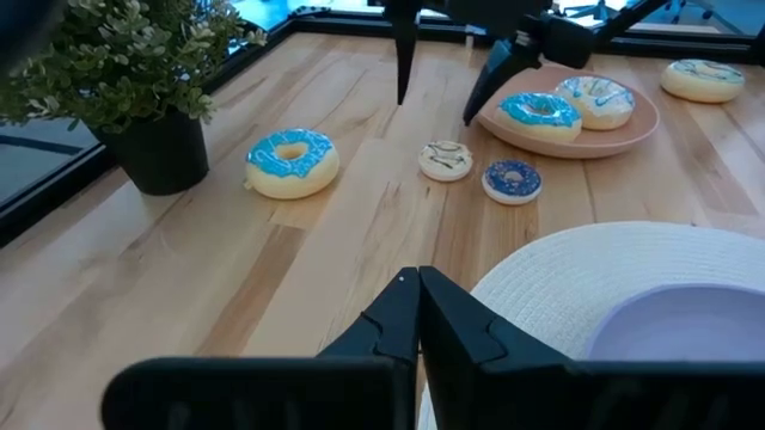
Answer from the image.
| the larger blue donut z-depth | 32.4 centimeters |
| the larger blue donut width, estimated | 7.7 centimeters |
